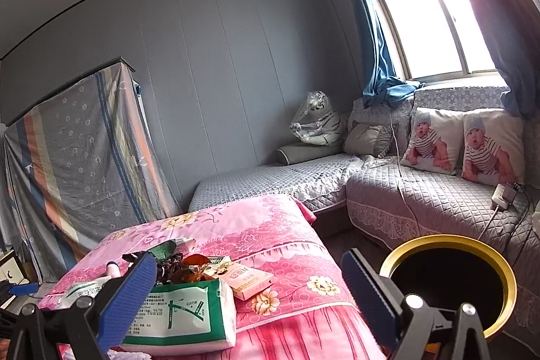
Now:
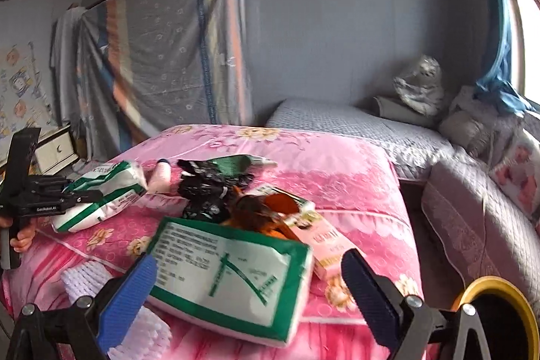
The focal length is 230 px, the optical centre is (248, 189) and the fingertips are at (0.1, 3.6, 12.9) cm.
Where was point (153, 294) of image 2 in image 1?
[134, 342]
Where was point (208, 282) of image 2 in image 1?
[165, 321]
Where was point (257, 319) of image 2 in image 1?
[201, 330]
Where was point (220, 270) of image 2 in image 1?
[170, 312]
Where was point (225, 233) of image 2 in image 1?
[166, 289]
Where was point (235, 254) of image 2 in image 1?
[175, 299]
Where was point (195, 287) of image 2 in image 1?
[159, 327]
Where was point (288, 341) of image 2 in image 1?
[228, 339]
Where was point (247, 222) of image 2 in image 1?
[180, 280]
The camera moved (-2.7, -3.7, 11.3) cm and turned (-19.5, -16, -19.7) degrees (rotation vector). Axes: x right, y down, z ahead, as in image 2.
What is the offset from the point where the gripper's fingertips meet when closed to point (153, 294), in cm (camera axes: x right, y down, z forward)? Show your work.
Same point in image 1: (134, 342)
Lens distortion: too large to triangulate
Depth by eye ≈ 17.6 cm
Right of the camera ≈ -8.4 cm
Down from the camera ≈ 9.4 cm
Offset = (right, down, depth) - fingertips = (-8.4, 9.4, 17.6) - (0.1, 3.6, 12.9) = (-8.5, 5.8, 4.7) cm
Would the fingertips close on that exact spot? no
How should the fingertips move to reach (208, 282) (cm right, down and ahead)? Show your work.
Same point in image 1: (165, 321)
Lens distortion: too large to triangulate
Depth by eye ≈ 17.8 cm
Right of the camera ≈ -3.3 cm
Down from the camera ≈ 7.8 cm
Offset = (right, down, depth) - fingertips = (-3.3, 7.8, 17.8) - (0.1, 3.6, 12.9) = (-3.4, 4.2, 4.9) cm
Would the fingertips close on that exact spot? no
